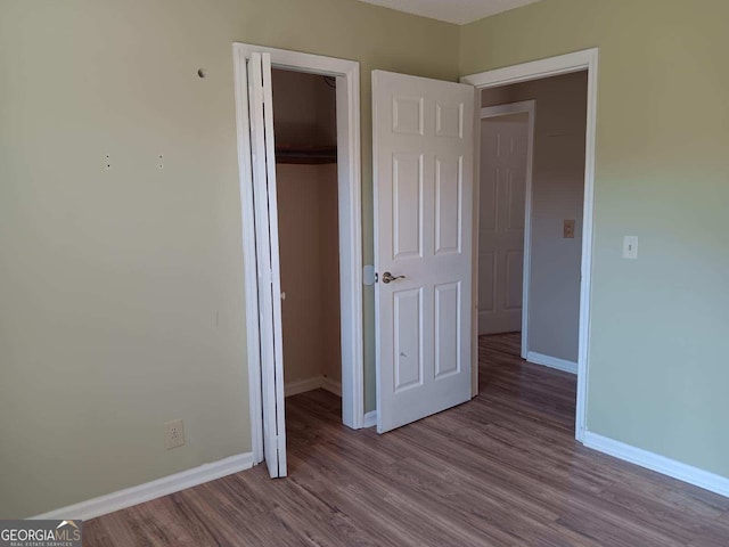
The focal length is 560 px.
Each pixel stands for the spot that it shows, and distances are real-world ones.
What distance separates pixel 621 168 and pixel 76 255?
8.84ft

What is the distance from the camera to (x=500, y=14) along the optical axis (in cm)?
343

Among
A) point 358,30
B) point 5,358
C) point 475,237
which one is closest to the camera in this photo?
point 5,358

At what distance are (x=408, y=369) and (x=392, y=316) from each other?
38 centimetres

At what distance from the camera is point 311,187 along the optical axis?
4.04 meters

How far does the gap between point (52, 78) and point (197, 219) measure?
829mm

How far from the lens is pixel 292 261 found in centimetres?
401

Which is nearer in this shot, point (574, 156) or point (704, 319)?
point (704, 319)

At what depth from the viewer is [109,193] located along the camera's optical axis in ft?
8.04

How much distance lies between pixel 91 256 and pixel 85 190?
0.29 metres

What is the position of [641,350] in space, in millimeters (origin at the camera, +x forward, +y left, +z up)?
(2939, -1468, -407)

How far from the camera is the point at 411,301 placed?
344cm

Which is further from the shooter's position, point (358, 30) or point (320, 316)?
point (320, 316)

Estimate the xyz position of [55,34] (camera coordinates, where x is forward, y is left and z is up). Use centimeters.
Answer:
(227, 126, 97)

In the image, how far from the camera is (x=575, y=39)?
3072 millimetres

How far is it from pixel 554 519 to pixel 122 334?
2.13 m

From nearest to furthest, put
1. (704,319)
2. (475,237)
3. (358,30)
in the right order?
(704,319), (358,30), (475,237)

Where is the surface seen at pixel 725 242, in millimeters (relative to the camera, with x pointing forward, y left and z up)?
(2598, -1686, 146)

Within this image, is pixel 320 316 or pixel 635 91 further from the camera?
pixel 320 316

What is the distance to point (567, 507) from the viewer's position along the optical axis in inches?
102

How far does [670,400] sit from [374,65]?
246cm

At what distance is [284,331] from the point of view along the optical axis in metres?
4.00

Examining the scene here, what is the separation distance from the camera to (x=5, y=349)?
2.27 m
